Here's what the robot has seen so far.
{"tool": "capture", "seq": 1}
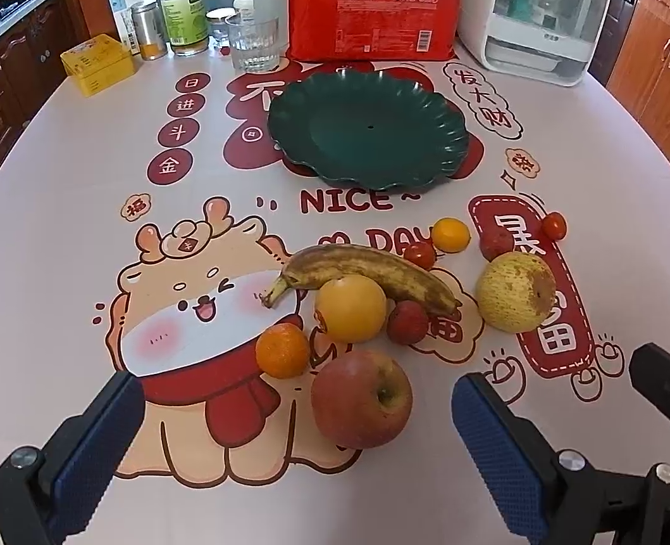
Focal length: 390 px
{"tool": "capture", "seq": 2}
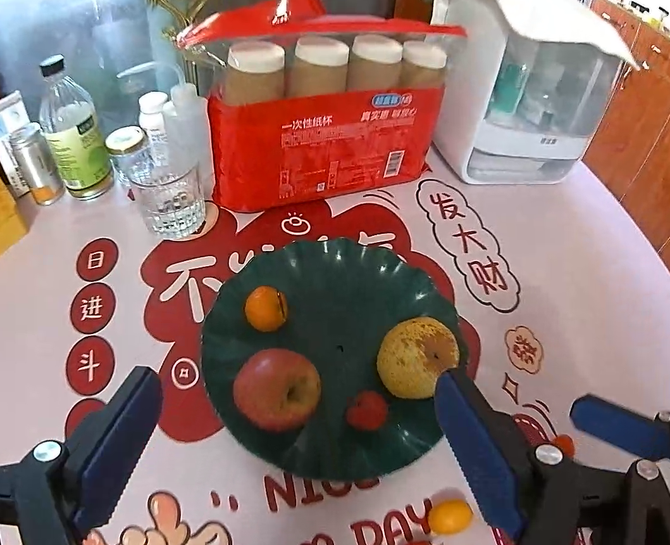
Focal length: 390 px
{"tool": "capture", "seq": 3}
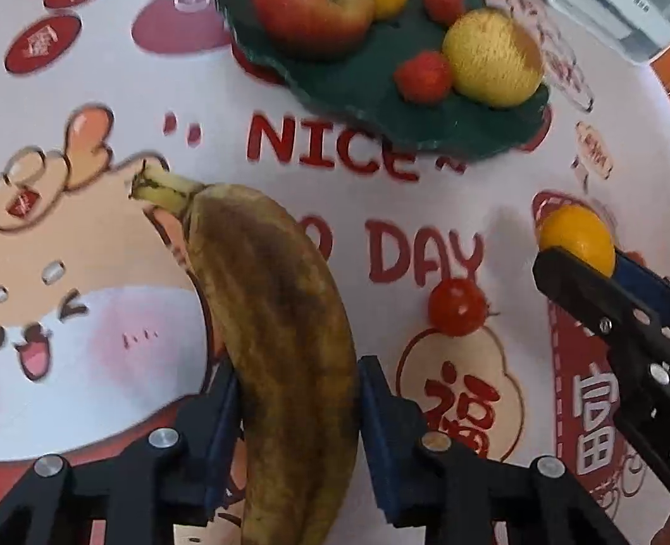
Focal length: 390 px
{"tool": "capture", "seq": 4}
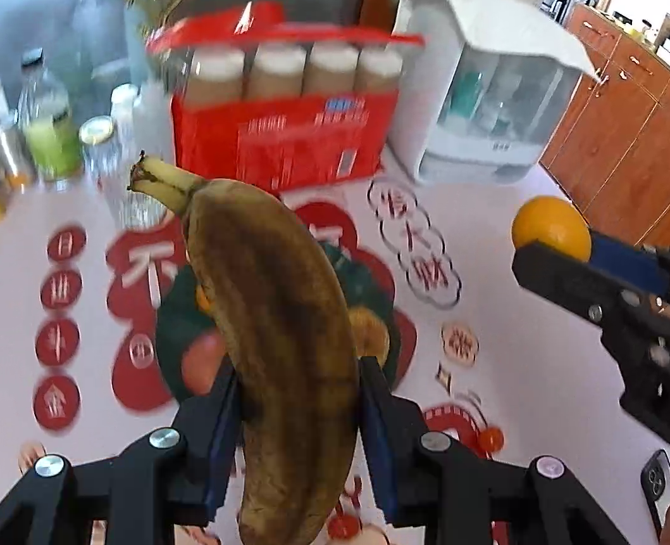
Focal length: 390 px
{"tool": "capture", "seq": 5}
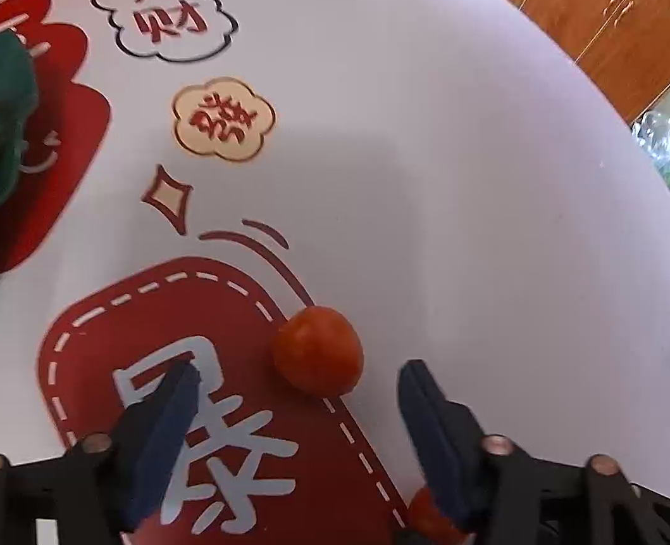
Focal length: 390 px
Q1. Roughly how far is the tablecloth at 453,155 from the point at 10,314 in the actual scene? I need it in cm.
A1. 22.6 centimeters or so.

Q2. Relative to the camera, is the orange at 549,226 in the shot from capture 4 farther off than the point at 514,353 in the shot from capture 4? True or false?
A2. false

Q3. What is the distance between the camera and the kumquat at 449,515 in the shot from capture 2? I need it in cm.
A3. Approximately 25.3 centimeters.

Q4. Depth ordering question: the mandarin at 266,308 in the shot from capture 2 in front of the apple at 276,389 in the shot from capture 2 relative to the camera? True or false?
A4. false

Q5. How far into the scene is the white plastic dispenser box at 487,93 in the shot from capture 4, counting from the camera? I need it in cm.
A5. 47.4 centimeters.

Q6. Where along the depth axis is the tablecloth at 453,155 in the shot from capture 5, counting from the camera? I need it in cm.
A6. 20.3 centimeters or so.

